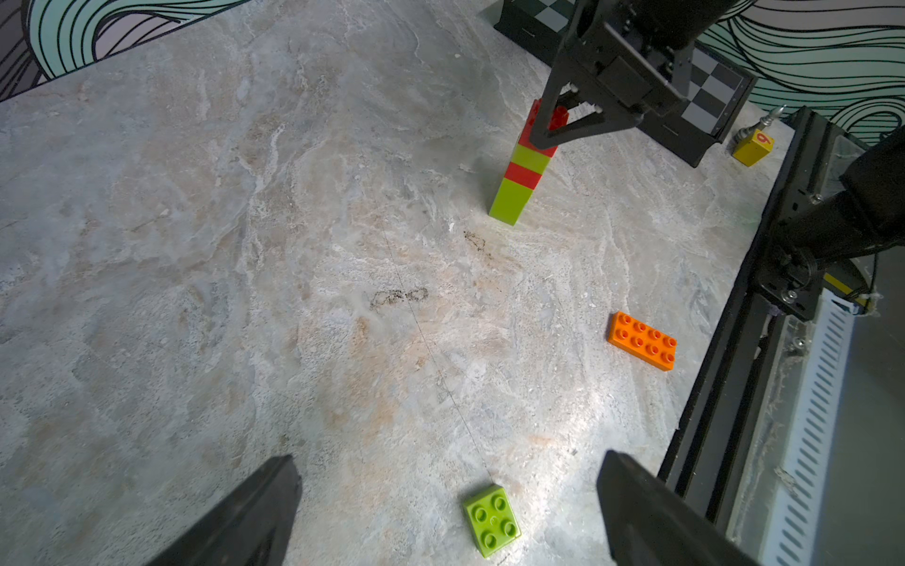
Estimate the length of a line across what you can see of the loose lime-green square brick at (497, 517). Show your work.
Real size ≈ 3.4 cm
Edge pixels: (471, 528), (512, 512)
Size in pixels = √((512 - 471)² + (528 - 512)²) = 44 px
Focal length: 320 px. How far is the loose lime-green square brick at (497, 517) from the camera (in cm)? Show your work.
Depth = focal length · real size / size in pixels = 320 · 3.4 / 44 = 24.7 cm
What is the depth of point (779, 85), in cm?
53.6
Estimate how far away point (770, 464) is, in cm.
28.9
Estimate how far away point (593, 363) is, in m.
0.307
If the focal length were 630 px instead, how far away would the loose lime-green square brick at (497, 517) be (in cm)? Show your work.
Depth = focal length · real size / size in pixels = 630 · 3.4 / 44 = 48.7 cm
